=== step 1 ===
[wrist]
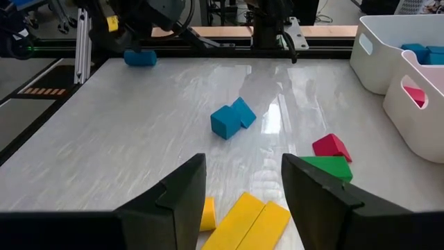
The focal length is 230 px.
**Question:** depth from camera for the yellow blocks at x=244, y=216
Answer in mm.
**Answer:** about 214 millimetres

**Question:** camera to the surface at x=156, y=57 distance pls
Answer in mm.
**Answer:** about 514 millimetres

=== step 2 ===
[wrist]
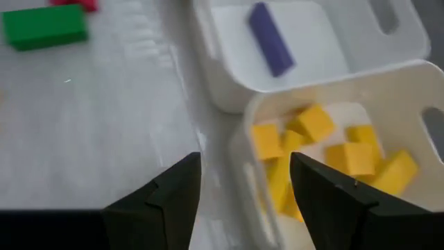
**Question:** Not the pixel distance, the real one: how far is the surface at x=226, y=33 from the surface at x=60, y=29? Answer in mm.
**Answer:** about 156 millimetres

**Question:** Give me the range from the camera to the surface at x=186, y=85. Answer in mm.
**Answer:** about 223 millimetres

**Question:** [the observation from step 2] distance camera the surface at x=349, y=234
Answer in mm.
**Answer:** about 64 millimetres

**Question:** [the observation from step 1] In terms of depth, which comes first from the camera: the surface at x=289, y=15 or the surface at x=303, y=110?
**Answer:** the surface at x=303, y=110

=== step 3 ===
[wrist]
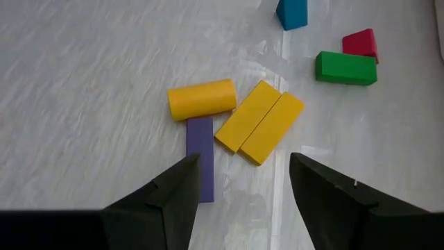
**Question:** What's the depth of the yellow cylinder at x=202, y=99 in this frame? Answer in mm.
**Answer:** about 199 millimetres

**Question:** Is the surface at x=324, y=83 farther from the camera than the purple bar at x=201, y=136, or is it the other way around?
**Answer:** the surface at x=324, y=83

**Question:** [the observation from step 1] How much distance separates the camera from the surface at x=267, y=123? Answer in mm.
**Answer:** about 330 millimetres

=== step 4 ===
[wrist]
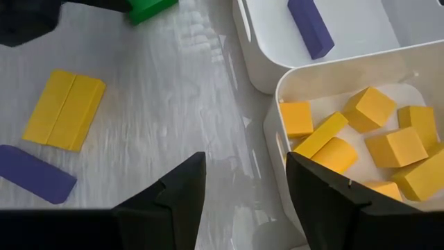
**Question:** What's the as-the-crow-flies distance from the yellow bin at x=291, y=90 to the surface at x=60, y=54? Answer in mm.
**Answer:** about 252 millimetres

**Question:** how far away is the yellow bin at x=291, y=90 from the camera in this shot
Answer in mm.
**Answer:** about 198 millimetres

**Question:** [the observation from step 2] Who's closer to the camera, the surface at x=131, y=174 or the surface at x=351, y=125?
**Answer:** the surface at x=131, y=174

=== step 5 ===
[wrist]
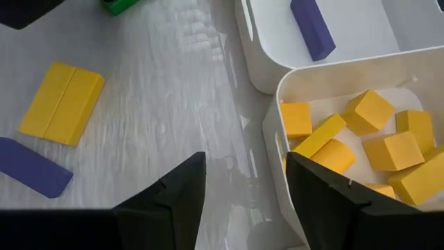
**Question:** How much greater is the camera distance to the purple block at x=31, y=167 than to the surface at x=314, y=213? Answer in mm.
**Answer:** about 130 millimetres

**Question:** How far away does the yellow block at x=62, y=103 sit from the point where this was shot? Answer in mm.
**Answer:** about 218 millimetres

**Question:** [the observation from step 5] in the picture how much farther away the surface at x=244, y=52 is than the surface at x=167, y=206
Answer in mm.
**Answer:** about 184 millimetres

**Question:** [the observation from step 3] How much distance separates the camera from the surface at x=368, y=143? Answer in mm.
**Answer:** about 226 millimetres

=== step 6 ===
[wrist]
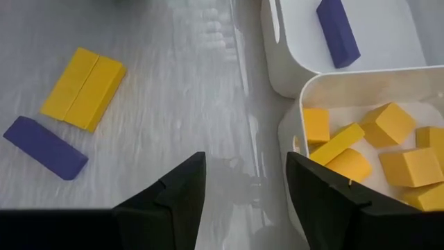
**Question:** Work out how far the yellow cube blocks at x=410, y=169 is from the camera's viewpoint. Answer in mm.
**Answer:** about 195 millimetres

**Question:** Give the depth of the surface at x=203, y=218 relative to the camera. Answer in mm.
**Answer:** about 212 millimetres

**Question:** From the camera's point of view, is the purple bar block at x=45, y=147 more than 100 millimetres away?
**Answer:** yes

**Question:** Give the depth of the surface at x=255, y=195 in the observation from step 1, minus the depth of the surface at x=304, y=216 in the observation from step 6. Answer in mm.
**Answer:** 159 millimetres

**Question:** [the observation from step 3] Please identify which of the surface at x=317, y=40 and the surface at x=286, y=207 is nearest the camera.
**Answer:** the surface at x=286, y=207

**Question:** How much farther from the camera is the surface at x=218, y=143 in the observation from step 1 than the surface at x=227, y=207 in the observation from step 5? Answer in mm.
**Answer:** 90 millimetres

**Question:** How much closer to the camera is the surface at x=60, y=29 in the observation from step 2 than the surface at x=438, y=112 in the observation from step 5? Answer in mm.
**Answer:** 34 millimetres

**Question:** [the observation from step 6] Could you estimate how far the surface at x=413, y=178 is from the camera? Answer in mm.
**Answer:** about 194 millimetres

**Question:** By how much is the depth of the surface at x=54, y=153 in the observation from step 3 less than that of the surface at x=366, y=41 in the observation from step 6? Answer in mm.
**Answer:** 52 millimetres

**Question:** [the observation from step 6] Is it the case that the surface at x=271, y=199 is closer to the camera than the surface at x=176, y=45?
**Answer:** yes

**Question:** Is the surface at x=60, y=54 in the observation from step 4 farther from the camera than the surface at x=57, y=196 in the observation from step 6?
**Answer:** yes

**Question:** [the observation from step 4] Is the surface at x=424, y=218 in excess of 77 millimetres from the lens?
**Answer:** no

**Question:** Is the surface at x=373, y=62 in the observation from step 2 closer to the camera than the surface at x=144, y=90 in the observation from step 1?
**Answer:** yes

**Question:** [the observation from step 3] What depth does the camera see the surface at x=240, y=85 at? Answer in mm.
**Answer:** about 235 millimetres

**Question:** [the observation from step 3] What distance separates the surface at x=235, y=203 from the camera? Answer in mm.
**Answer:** about 201 millimetres

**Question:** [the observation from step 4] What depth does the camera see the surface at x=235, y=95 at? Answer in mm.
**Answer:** about 242 millimetres

